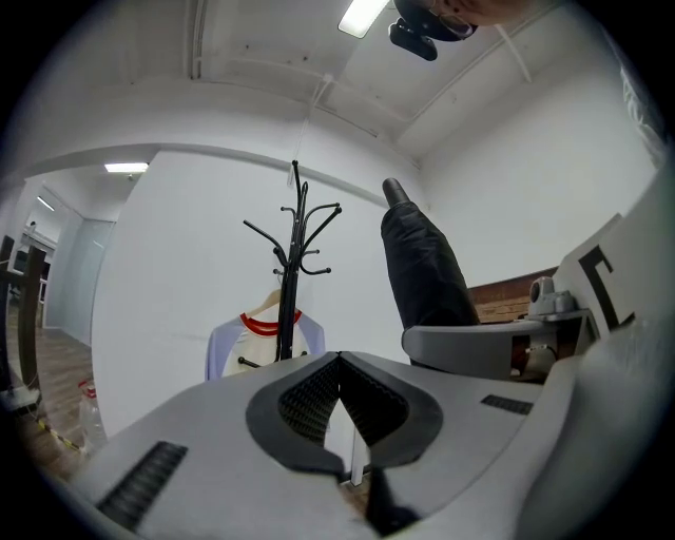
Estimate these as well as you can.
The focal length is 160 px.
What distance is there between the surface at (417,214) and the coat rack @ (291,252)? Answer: It comes to 465 mm.
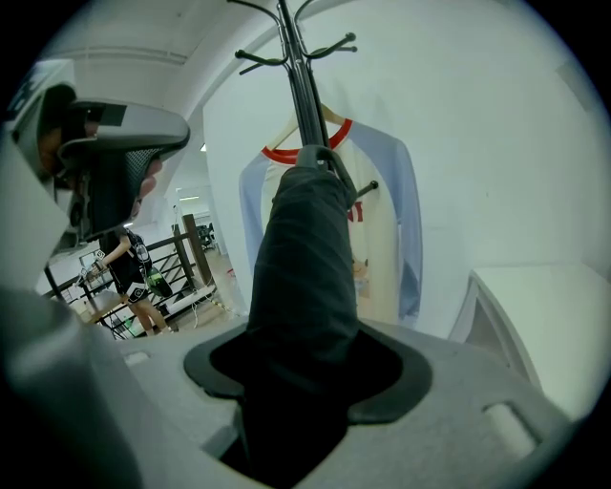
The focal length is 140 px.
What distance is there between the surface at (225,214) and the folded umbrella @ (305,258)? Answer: It comes to 1170 mm.
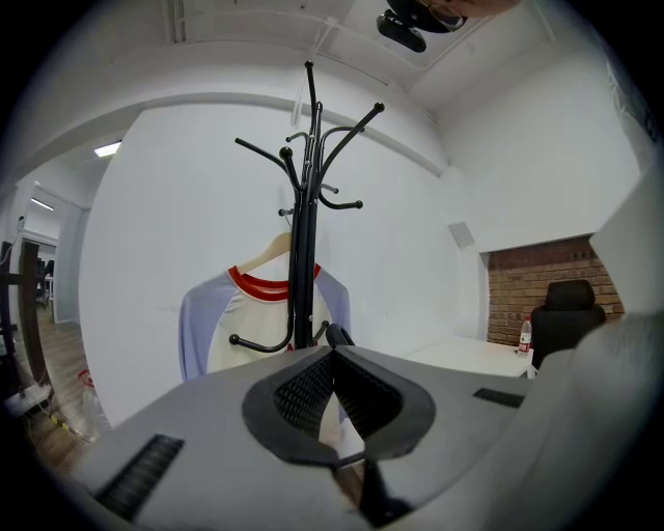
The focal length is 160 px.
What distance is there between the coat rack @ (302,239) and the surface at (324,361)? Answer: It comes to 262 mm.
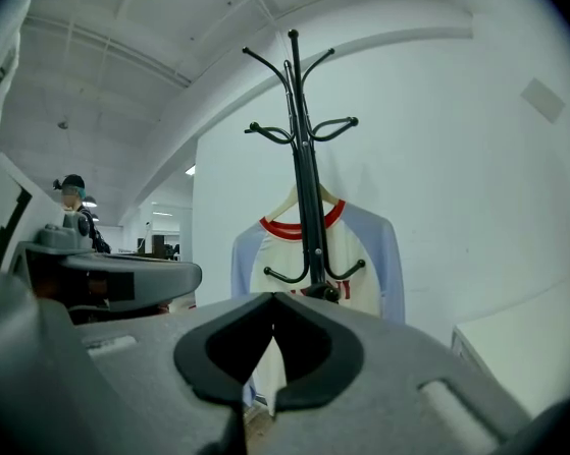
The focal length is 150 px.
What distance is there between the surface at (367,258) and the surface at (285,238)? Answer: It comes to 226 mm.
